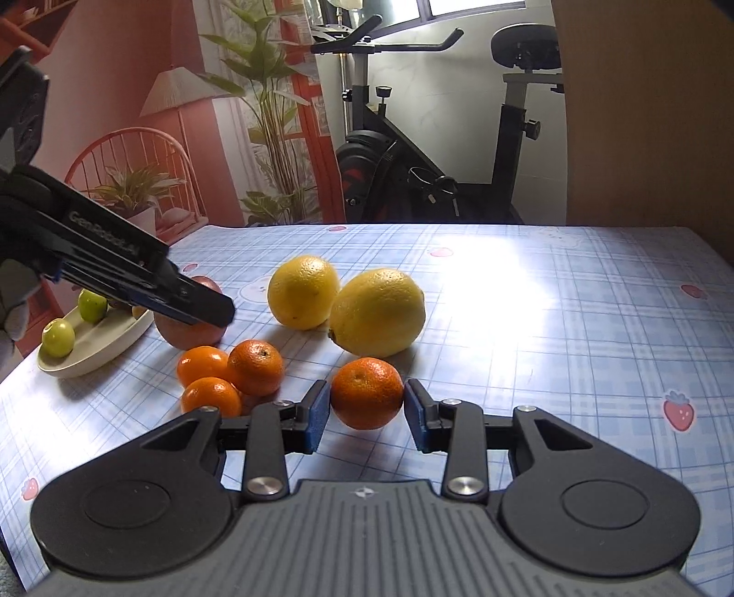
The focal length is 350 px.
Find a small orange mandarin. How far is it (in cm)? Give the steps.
Position in the image: (367, 392)
Edge pixels: (367, 357), (367, 430)
Apparent size = 430 - 357 = 73 px
True size ~ 3.0 cm
Distance = focal length * true size / apparent size = 350 * 3.0 / 73 = 14.4 cm
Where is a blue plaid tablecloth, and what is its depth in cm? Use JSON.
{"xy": [550, 321], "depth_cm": 22.8}
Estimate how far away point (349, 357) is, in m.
0.239
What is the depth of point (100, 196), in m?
0.706
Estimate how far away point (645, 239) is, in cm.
30.9
